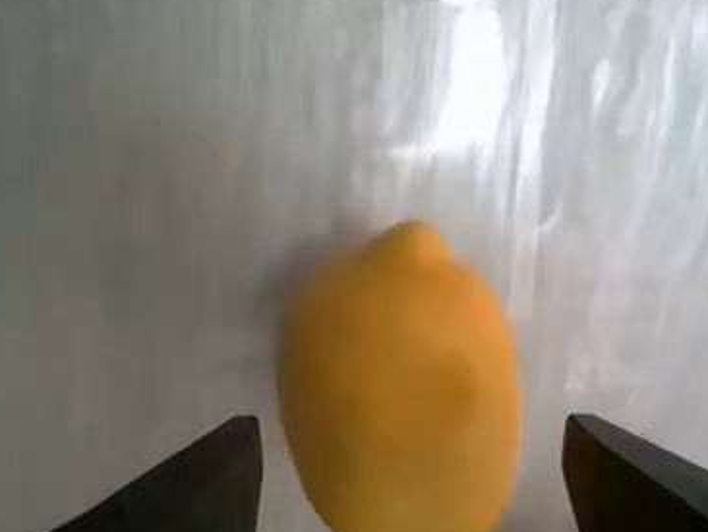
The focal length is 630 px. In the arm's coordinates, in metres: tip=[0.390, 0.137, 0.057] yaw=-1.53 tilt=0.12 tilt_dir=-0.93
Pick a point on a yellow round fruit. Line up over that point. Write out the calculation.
Yellow round fruit: at (399, 362)
Where the gripper would land: (397, 404)
Gap right in the picture ≈ 0.000 m
Gap up in the picture ≈ 0.008 m
Picture right, in the arm's axes = (cos(yaw), sin(yaw)) = (cos(-1.53), sin(-1.53)) = (0.041, -0.999)
Picture up, in the arm's axes = (-sin(yaw), cos(yaw)) = (0.999, 0.041)
Move = gap right × picture right + gap up × picture up = 0.000 × (0.041, -0.999) + 0.008 × (0.999, 0.041) = (0.008, 0.000) m
Goal = tip + move = (0.390, 0.137) + (0.008, 0.000) = (0.398, 0.137) m
Length of the move = √(0.008² + 0.000²) = 0.008 m
Lined up before the move (within 0.02 m)? 0.008 < 0.02, so yes
